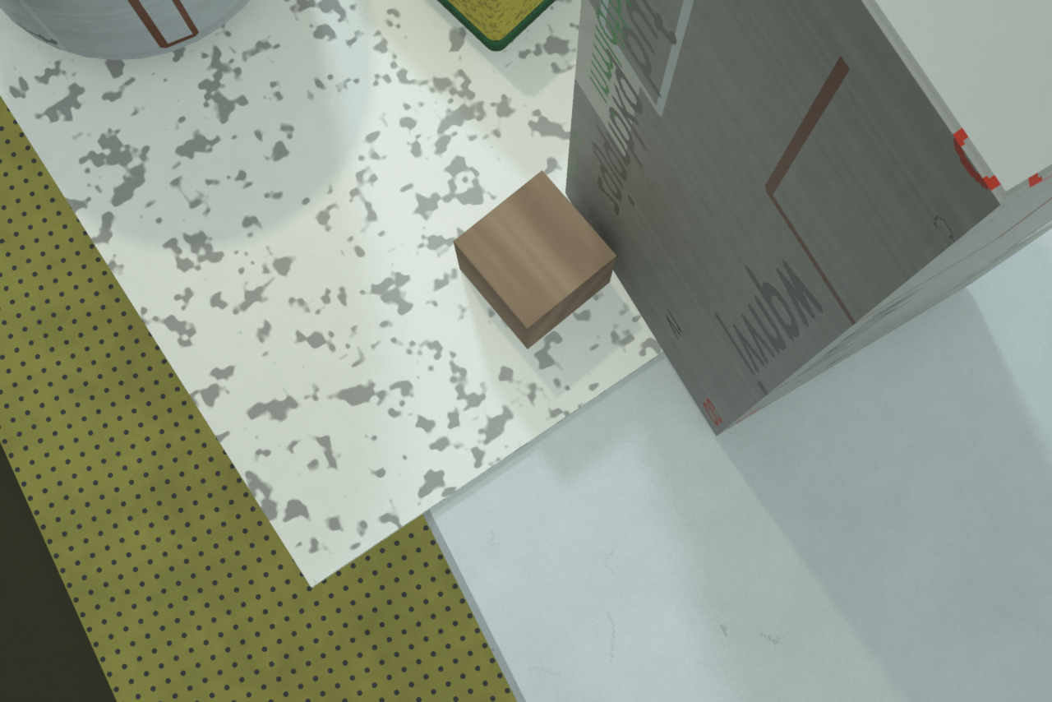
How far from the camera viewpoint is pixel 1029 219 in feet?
0.597

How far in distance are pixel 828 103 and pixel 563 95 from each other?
0.623ft

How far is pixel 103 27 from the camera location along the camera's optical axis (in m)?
0.310

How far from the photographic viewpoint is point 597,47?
0.226 meters

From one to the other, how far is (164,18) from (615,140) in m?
0.127

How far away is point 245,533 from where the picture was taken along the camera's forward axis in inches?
44.37

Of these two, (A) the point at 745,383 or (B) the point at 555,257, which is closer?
(A) the point at 745,383

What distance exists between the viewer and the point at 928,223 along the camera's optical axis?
141mm

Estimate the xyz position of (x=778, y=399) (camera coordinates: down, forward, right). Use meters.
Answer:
(0.012, 0.322, 0.062)

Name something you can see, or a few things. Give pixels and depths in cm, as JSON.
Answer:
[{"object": "block", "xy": [534, 259], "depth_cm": 29.8}]

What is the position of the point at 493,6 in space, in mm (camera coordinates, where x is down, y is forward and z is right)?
(-81, 308, -8)

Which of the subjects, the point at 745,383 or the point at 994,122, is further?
the point at 745,383

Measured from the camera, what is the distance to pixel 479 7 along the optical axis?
31.4 cm

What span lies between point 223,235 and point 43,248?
921 millimetres

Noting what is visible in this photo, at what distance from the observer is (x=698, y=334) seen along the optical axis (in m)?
0.275

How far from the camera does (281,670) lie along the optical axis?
1106mm

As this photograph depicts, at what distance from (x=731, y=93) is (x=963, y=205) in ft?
0.171

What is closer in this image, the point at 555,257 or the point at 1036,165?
the point at 1036,165
